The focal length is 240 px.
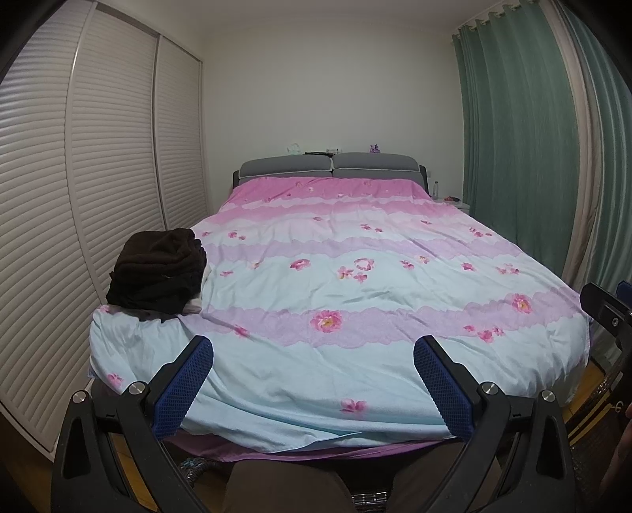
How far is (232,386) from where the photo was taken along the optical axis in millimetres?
375

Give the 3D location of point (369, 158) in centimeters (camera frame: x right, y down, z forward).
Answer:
(54.7, -107.5, 217.9)

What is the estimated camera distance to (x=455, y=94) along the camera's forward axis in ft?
6.15

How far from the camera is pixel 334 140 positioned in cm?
230.2

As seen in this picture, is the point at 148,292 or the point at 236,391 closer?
the point at 236,391

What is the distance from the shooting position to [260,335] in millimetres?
515

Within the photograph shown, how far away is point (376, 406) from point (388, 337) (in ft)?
0.70

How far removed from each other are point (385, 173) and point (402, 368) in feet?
6.83

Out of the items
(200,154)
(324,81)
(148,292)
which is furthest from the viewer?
(200,154)

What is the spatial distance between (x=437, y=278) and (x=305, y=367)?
511mm

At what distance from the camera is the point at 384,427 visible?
28.8 cm

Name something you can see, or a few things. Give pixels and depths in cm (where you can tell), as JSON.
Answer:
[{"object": "bed", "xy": [395, 276], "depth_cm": 68.7}, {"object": "slatted wardrobe doors", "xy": [59, 197]}]

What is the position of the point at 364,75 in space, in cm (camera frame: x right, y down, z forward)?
(55.0, -206.0, 196.0)

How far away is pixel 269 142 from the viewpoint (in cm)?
231.9

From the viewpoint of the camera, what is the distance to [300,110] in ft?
7.13

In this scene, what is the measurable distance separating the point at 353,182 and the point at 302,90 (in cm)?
131.0

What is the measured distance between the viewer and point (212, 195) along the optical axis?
254.7 centimetres

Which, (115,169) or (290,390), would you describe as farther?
(115,169)
